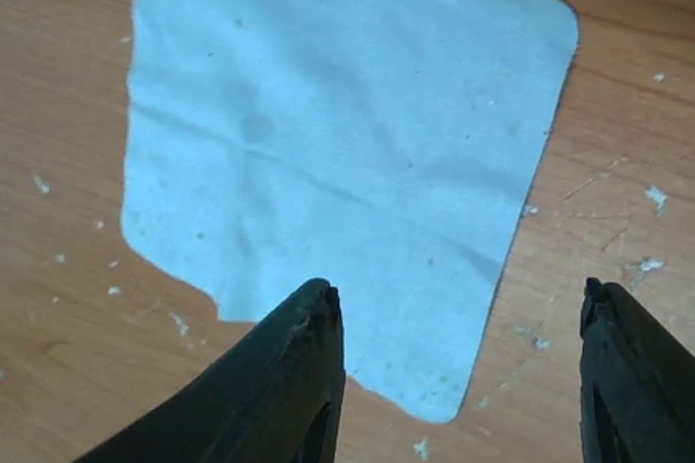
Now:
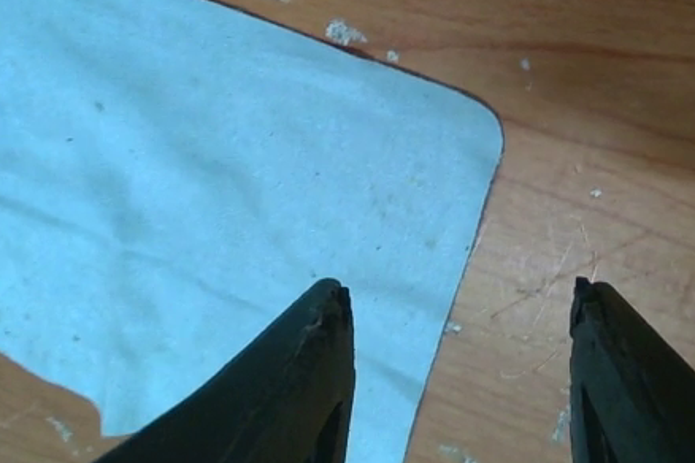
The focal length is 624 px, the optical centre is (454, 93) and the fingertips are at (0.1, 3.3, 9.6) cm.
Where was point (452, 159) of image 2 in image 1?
[535, 52]
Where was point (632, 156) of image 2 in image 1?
[691, 41]
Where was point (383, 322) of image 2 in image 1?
[468, 206]
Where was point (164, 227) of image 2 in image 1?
[284, 128]
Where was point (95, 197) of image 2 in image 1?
[228, 104]
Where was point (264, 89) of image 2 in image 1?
[377, 0]
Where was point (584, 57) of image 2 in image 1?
out of view
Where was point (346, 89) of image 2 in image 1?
out of view
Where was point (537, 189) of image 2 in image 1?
[607, 76]
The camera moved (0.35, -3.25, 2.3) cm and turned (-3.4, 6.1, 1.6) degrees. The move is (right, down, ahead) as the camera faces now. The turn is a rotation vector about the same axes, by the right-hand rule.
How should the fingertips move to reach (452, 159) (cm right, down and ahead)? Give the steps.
Same point in image 1: (535, 52)
Lens distortion: small
Corrected for the turn = (535, 52) rotated by (3.4, -6.1, -1.6) degrees = (467, 14)
Disparity in y = 14 − 159 = -145 px
Pixels from centre = 14 − 93 = -79 px
Depth = (focal length × move down − pixels from centre × move ahead) / disparity = (624 × (-3.25) − (-79) × 2.3) / (-145) = (-2028 − (-181.7)) / (-145) = -1846.3 / (-145) = 12.7 cm
Right of the camera = (x − centre x) × depth / focal length = (452 − 454) × 12.7 / 624 = 0.0 cm
Down from the camera = (y − centre y) × depth / focal length = (159 − 93) × 12.7 / 624 = 1.3 cm
From the fingertips = (right, down, depth) − fingertips = (0.0, 1.3, 12.7) − (0.1, 3.3, 9.6) = (-0.1, -2.0, 3.1) cm
Between the fingers? no
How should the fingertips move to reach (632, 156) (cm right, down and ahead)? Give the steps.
Same point in image 1: (691, 41)
Lens distortion: small
Corrected for the turn = (691, 41) rotated by (3.4, -6.1, -1.6) degrees = (617, 0)
Disparity in y = 0 − 156 = -156 px
Pixels from centre = 0 − 93 = -93 px
Depth = (focal length × move down − pixels from centre × move ahead) / disparity = (624 × (-3.25) − (-93) × 2.3) / (-156) = (-2028 − (-213.9)) / (-156) = -1814.1 / (-156) = 11.6 cm
Right of the camera = (x − centre x) × depth / focal length = (632 − 454) × 11.6 / 624 = 3.3 cm
Down from the camera = (y − centre y) × depth / focal length = (156 − 93) × 11.6 / 624 = 1.2 cm
From the fingertips = (right, down, depth) − fingertips = (3.3, 1.2, 11.6) − (0.1, 3.3, 9.6) = (3.2, -2.1, 2.0) cm
Between the fingers? no
